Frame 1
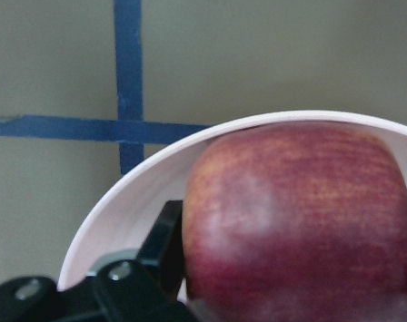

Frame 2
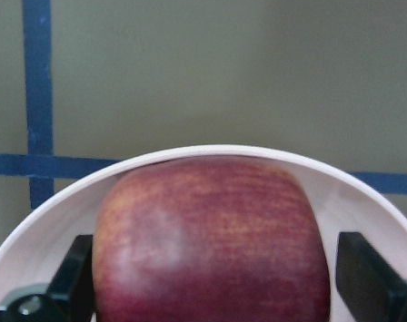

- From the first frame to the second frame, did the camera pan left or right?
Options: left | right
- right
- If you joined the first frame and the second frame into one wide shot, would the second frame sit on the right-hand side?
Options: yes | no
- yes
